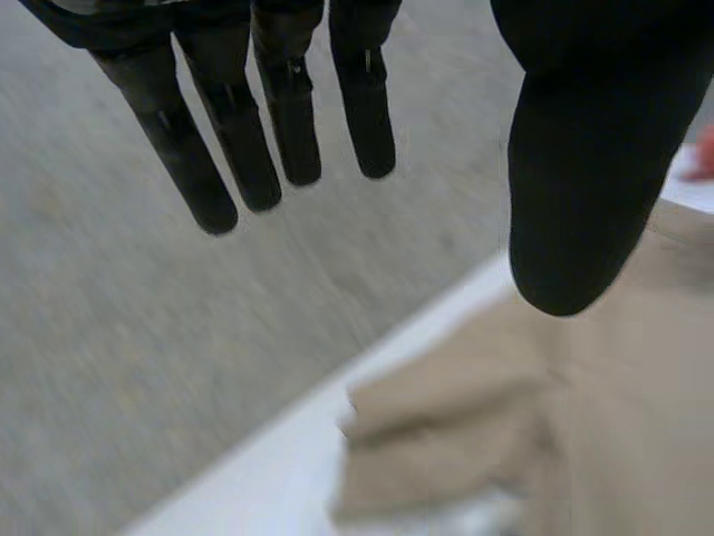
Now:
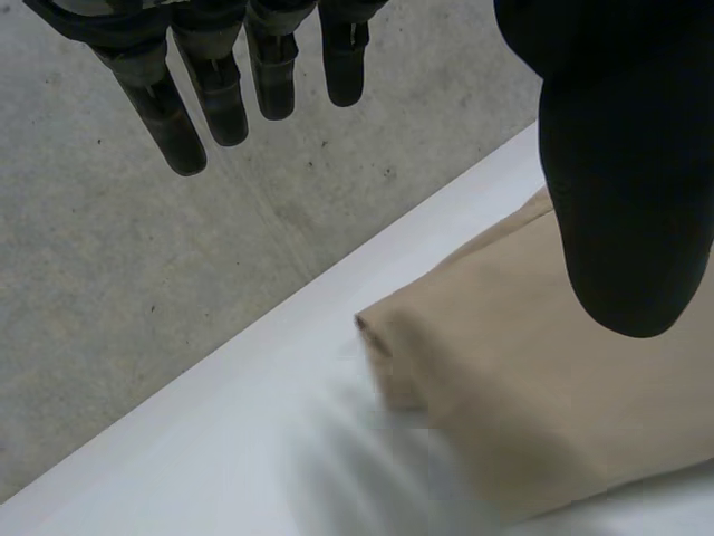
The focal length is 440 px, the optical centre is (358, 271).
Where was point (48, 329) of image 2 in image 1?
[117, 403]
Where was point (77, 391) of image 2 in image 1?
[141, 464]
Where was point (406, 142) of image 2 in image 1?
[464, 212]
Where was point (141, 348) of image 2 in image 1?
[203, 422]
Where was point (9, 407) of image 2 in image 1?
[77, 480]
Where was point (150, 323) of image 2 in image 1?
[212, 396]
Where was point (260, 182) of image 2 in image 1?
[322, 255]
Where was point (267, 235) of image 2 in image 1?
[327, 307]
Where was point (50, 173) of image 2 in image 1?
[128, 251]
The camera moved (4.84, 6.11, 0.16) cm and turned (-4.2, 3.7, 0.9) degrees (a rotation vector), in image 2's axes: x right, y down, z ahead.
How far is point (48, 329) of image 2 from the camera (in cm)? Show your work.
Match in image 1: (117, 403)
Lens distortion: small
With the camera's turn undone = (117, 403) rotated by (4.2, -3.7, -0.9) degrees = (86, 377)
Parallax in y = 377 − 329 = 48 px
Pixels from centre = 377 − 271 = 106 px
Depth = (focal length × move down − pixels from centre × move ahead) / parallax = (440 × 6.11 − 106 × 0.16) / 48 = (2688.4 − 16.96) / 48 = 2671.44 / 48 = 55.7 cm
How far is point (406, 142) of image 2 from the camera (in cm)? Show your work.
Match in image 1: (464, 212)
Lens distortion: small
With the camera's turn undone = (464, 212) rotated by (4.2, -3.7, -0.9) degrees = (434, 178)
Parallax in y = 178 − 142 = 36 px
Pixels from centre = 178 − 271 = -93 px
Depth = (focal length × move down − pixels from centre × move ahead) / parallax = (440 × 6.11 − (-93) × 0.16) / 36 = (2688.4 − (-14.88)) / 36 = 2703.28 / 36 = 75.1 cm
